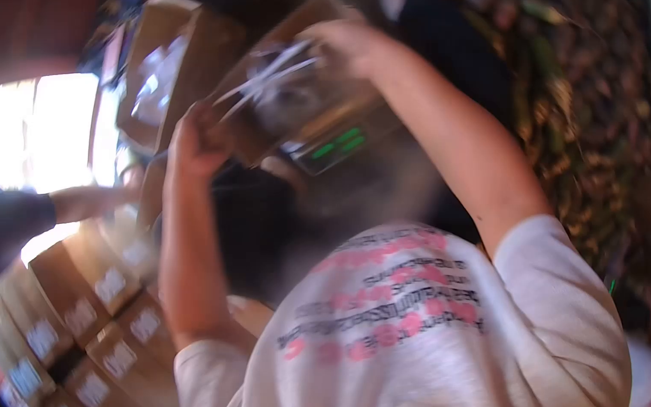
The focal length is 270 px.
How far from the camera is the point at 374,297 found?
24.1 cm

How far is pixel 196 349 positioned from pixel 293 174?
483mm

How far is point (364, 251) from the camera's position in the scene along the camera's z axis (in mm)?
300

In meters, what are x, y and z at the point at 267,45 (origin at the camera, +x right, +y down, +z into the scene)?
(-0.087, -0.220, 0.317)

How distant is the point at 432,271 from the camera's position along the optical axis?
0.753 ft

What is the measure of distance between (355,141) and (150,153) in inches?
20.08

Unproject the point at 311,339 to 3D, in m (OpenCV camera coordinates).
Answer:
(-0.014, 0.122, 0.215)

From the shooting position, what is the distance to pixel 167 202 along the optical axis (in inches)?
11.25

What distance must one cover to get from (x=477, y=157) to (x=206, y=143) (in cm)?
31.2

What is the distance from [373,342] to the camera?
20.0cm

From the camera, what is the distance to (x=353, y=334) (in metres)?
0.215

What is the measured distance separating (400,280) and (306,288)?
0.099 m

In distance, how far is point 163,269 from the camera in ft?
0.906

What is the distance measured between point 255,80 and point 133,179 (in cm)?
73.0

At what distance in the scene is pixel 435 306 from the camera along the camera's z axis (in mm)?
190

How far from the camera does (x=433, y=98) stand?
0.221 metres

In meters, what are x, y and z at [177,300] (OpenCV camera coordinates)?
(-0.178, 0.117, 0.265)
